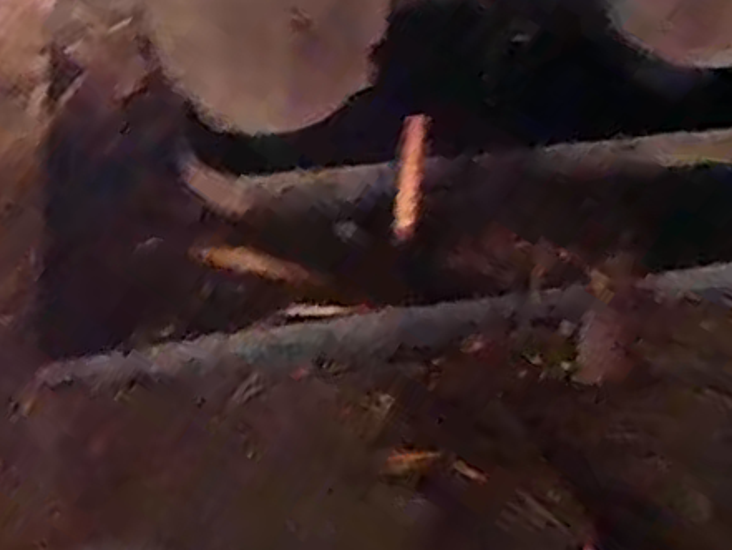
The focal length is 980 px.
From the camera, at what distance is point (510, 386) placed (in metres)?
1.535

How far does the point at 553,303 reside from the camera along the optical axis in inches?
61.52

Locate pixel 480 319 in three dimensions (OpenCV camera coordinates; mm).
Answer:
(175, 68, 1542)

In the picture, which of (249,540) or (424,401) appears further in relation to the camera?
(424,401)

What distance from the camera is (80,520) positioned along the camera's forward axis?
136.6 centimetres

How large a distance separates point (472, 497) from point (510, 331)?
261 mm

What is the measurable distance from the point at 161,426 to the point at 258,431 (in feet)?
0.464

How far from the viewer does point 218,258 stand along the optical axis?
161.1cm

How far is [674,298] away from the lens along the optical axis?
5.032 feet

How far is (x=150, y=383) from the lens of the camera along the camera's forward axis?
144.0 cm

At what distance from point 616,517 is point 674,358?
253 mm

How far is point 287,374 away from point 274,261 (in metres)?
0.243

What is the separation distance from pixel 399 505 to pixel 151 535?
1.169 ft

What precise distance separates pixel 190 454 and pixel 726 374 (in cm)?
80.5

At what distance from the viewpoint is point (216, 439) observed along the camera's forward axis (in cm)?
144.8

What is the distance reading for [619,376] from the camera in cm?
154.4

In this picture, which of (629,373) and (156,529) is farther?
(629,373)

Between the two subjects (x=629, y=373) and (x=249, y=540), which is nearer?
(x=249, y=540)

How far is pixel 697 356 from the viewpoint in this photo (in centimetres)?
151.4

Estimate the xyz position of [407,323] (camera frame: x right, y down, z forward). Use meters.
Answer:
(0.061, 0.073, 1.522)

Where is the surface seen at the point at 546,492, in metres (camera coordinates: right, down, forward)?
(0.264, 0.320, 1.490)
